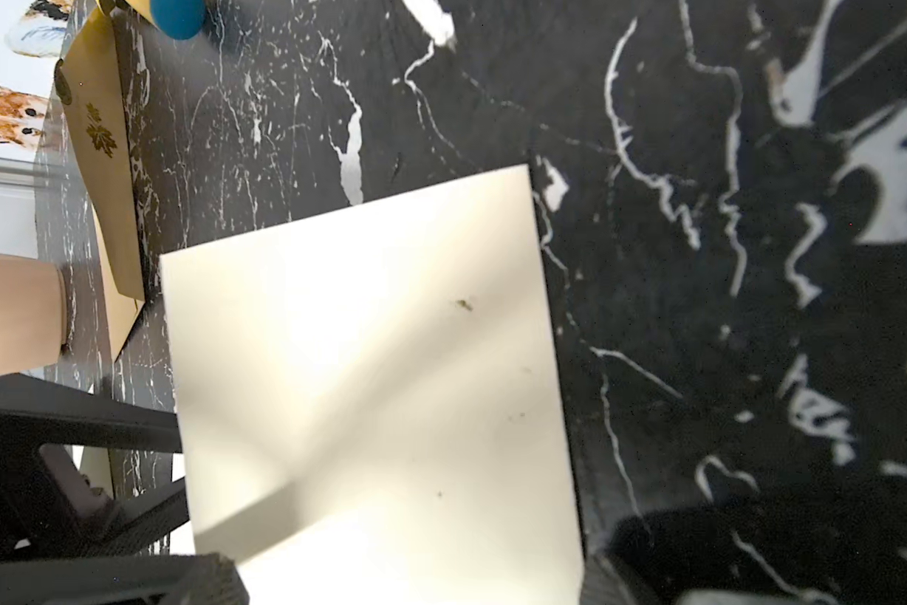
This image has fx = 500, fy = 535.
Along the viewing direction, how far away is the paper seen at (376, 455)? Tell me briefly. -> Close to 12.2 cm.
For alignment with the paper seen at (376, 455), what lateral step should the arm take? Tell me briefly. -> From here, 1.0 cm to the left.
